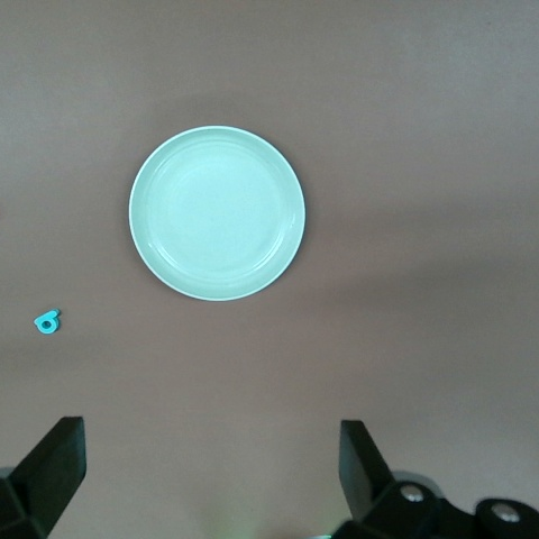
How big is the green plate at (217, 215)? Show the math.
True span ≈ 19.9 cm
Edges: (129, 213), (305, 213)
Apparent span = 305 - 129 = 176 px
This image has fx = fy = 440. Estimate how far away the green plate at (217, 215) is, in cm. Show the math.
Distance from the camera = focal length * true span / apparent span = 440 * 19.9 / 176 = 49.8 cm
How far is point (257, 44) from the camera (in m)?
0.467
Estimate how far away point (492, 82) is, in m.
0.483
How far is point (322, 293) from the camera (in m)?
0.545
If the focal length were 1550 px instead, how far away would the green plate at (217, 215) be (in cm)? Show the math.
Distance from the camera = focal length * true span / apparent span = 1550 * 19.9 / 176 = 175.3 cm
